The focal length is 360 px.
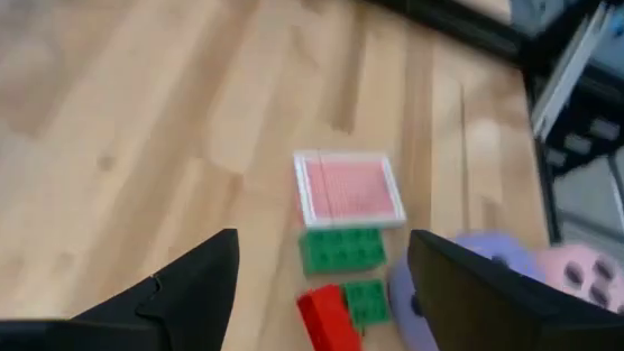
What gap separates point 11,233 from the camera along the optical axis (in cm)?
22.5

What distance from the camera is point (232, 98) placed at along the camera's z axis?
0.33 metres

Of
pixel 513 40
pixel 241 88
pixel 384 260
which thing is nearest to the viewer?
pixel 384 260

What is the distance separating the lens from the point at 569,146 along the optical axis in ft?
1.98

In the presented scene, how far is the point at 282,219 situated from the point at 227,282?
0.20 meters

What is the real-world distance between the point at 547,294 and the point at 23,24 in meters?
0.40

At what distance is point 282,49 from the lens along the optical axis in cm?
38.2

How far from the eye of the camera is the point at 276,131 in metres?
0.33

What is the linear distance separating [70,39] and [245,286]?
258 millimetres

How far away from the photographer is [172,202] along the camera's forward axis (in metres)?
0.27

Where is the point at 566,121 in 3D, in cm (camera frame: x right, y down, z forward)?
(38.7, -8.2, 56.8)

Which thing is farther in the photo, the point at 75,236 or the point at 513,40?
the point at 513,40

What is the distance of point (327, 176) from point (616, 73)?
52.1 centimetres

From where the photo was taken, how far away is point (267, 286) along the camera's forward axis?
26.5 cm

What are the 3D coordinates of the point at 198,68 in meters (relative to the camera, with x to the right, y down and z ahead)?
(-0.106, -0.099, 0.335)

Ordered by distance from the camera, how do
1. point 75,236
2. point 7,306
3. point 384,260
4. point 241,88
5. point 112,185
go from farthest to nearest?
point 241,88 → point 384,260 → point 112,185 → point 75,236 → point 7,306

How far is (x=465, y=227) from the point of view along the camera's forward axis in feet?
1.16

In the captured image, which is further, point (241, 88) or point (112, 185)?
point (241, 88)

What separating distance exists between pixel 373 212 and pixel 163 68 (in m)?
0.22

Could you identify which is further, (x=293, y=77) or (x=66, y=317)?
(x=293, y=77)

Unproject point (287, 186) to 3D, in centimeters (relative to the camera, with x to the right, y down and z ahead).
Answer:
(-2.1, 1.0, 31.0)

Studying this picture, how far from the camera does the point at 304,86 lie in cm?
36.8

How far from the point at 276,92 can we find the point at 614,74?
520mm
